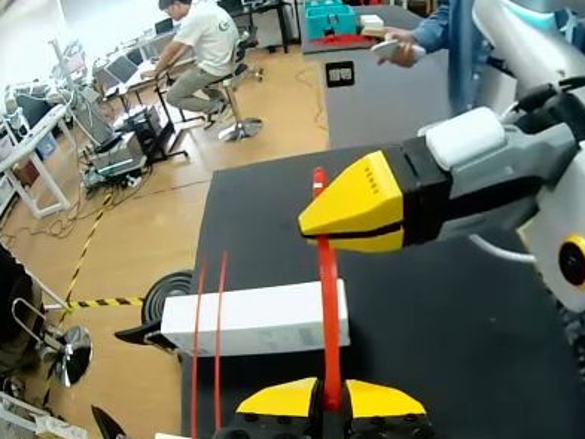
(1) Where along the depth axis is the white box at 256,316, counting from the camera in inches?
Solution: 16.4 inches
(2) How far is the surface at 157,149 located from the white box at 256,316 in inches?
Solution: 100.6 inches
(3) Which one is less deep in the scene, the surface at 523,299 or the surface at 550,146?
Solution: the surface at 550,146
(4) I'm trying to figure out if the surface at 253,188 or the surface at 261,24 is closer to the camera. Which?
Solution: the surface at 253,188
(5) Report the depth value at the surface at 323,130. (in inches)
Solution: 95.8 inches
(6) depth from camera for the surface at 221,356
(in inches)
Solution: 19.5 inches
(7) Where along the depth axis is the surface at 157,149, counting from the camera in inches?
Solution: 101.0 inches
